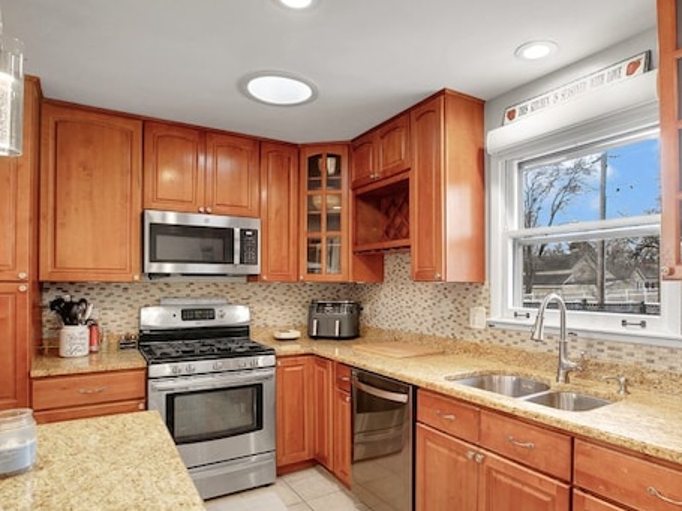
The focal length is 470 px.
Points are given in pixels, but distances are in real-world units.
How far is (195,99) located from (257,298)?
1.57 metres

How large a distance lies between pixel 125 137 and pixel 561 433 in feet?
9.68

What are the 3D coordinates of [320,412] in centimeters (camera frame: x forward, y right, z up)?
(313, -13, -107)

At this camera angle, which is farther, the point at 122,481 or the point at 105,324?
the point at 105,324

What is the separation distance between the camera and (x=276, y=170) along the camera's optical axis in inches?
142

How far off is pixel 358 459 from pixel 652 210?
2008mm

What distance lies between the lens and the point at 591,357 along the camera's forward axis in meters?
2.05

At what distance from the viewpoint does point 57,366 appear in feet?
8.65

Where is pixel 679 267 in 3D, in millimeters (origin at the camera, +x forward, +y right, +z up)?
(1481, 1159, -40)

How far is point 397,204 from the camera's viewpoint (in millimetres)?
3492

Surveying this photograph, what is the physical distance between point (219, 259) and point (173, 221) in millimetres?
385

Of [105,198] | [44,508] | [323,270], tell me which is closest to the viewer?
[44,508]

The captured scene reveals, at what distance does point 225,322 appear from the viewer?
3.56 m

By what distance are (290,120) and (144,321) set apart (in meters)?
1.68

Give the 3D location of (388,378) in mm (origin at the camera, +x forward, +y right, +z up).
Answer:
(2384, 256, -642)

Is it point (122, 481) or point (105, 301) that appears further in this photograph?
point (105, 301)

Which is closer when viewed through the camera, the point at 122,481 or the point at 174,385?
the point at 122,481

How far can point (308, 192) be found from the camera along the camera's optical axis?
144 inches

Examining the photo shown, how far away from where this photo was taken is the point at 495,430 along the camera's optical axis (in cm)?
176

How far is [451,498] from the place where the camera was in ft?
6.43

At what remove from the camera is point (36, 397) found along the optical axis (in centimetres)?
251

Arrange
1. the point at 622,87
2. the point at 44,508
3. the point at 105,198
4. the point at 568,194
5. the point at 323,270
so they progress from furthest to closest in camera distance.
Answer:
the point at 323,270, the point at 105,198, the point at 568,194, the point at 622,87, the point at 44,508

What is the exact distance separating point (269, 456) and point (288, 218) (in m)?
1.69
